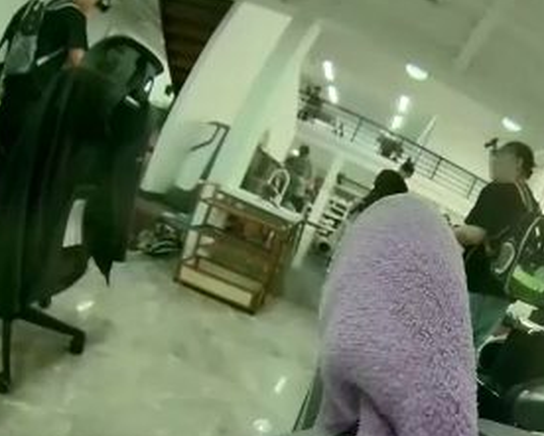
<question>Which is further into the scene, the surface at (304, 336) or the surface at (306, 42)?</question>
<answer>the surface at (306, 42)</answer>
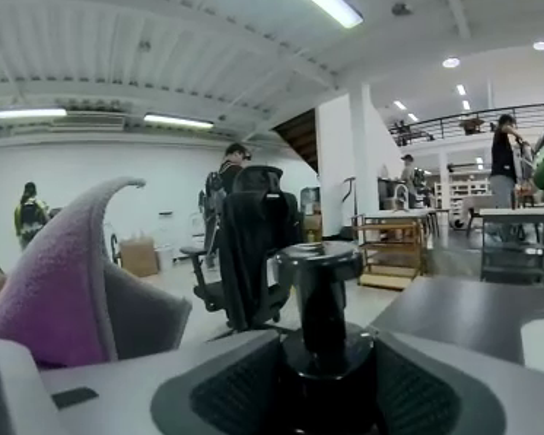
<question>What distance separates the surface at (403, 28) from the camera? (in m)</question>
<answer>~1.73 m</answer>
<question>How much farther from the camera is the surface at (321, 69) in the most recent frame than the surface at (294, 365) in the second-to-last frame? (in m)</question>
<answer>1.03 m</answer>
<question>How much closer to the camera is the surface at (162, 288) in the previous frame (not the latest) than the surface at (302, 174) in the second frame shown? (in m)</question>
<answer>3.71 m</answer>
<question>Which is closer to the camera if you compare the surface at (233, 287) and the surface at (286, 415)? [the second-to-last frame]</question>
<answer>the surface at (286, 415)</answer>
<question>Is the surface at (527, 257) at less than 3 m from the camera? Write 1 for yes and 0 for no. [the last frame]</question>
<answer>1</answer>
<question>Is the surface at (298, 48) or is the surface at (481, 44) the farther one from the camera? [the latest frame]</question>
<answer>the surface at (298, 48)</answer>
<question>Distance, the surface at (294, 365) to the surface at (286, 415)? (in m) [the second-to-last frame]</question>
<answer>~0.49 m</answer>
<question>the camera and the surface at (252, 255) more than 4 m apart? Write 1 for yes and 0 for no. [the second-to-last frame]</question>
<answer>0</answer>
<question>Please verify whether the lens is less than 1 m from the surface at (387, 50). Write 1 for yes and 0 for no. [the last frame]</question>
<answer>0</answer>
